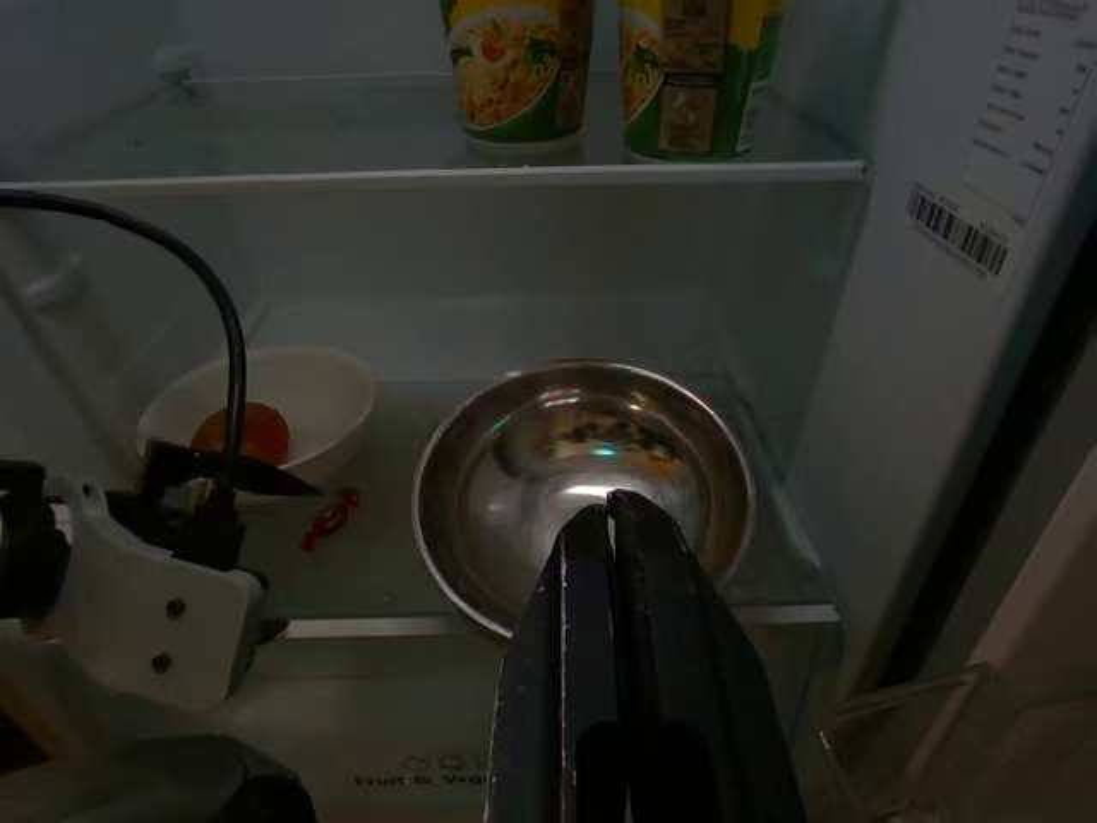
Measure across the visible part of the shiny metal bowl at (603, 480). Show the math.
Real size: about 17.9 cm
Opposite edges: (415, 530), (738, 445)
Size in pixels = sqrt((738 - 415)^2 + (530 - 445)^2) = 334 px
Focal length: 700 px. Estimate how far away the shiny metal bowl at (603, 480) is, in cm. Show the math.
Depth = focal length * real size / size in pixels = 700 * 17.9 / 334 = 37.5 cm
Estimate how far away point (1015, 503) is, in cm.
23.9
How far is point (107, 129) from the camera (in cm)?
42.1
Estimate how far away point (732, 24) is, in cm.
27.6
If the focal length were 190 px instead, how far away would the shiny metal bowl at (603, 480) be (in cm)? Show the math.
Depth = focal length * real size / size in pixels = 190 * 17.9 / 334 = 10.2 cm
